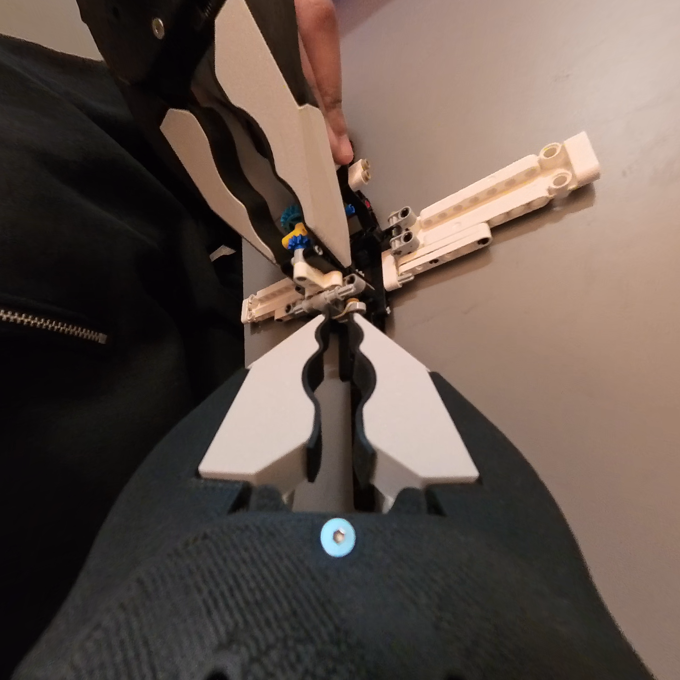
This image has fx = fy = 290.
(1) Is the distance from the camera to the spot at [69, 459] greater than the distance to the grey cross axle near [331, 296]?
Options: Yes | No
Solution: Yes
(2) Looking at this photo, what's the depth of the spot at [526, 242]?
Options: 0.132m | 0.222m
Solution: 0.132m
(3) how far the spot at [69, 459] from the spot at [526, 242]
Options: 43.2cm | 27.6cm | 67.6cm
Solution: 27.6cm
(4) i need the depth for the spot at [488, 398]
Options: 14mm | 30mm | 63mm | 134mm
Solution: 134mm
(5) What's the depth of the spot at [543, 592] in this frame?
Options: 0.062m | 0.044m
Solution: 0.044m
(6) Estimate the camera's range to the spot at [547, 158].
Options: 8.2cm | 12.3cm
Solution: 12.3cm
